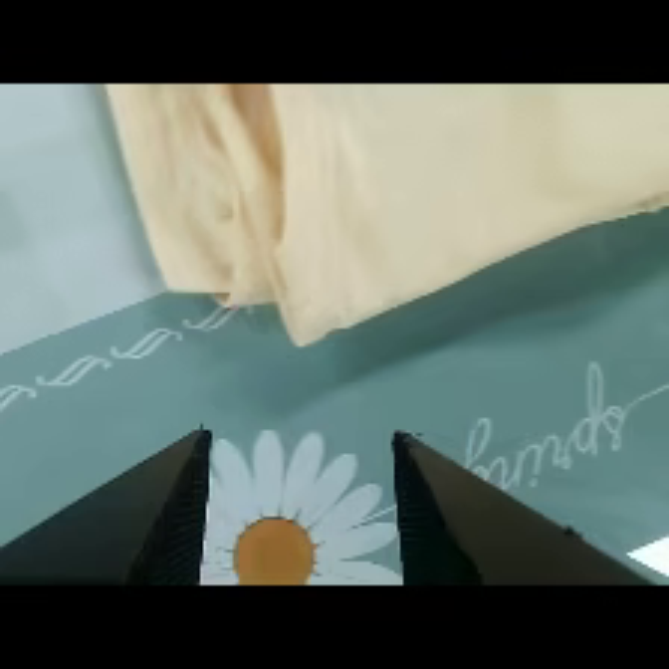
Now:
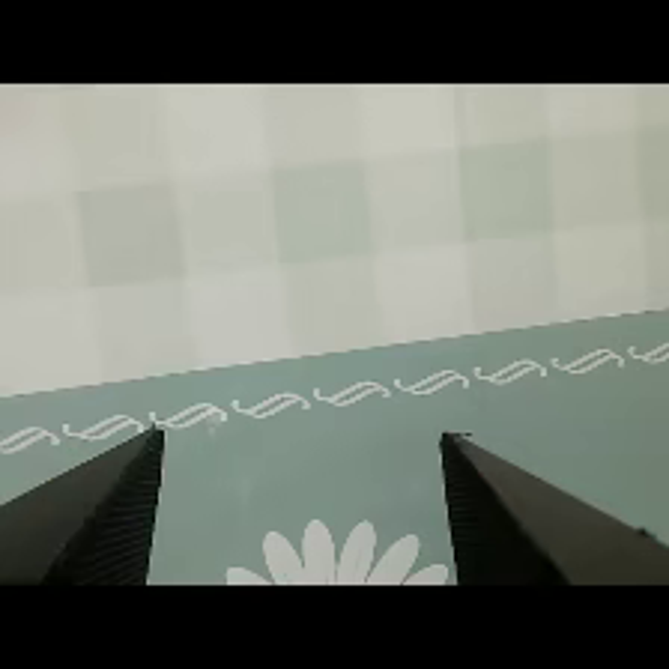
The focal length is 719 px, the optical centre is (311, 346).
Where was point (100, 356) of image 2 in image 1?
out of view
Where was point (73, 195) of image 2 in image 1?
out of view
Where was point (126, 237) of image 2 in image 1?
out of view
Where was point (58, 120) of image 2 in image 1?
out of view
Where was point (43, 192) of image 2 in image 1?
out of view
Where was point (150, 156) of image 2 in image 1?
out of view
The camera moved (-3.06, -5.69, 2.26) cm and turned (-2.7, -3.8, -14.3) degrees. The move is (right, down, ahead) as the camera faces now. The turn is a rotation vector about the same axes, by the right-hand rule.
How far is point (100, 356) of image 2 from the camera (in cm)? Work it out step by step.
Same point in image 1: out of view, so can't triangulate
Estimated depth ≈ 29.6 cm
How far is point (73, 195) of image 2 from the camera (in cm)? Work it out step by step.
Same point in image 1: out of view, so can't triangulate
Estimated depth ≈ 28.9 cm
